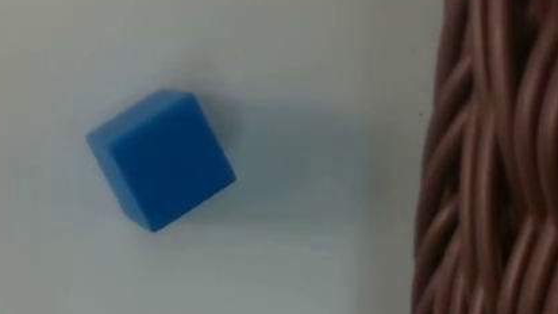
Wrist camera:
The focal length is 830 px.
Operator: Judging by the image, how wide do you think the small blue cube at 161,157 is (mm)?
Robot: Maybe 35 mm.
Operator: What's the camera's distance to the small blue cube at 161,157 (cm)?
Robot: The depth is 23.7 cm.
